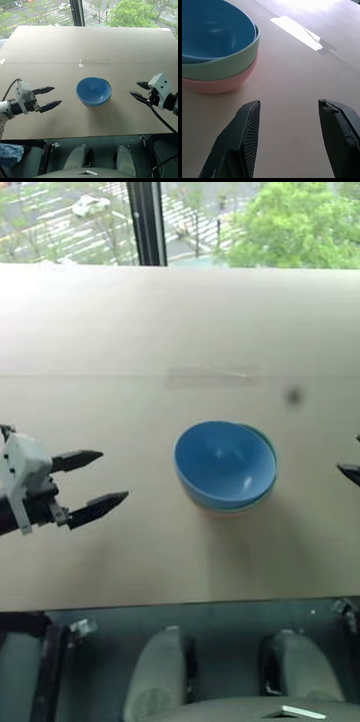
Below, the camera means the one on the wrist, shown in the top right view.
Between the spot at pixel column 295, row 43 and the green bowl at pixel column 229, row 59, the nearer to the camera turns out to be the green bowl at pixel column 229, row 59.
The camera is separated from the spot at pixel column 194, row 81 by 171 mm.
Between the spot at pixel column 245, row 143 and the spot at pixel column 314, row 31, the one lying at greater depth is the spot at pixel column 314, row 31.
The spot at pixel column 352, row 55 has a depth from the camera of 351 mm.
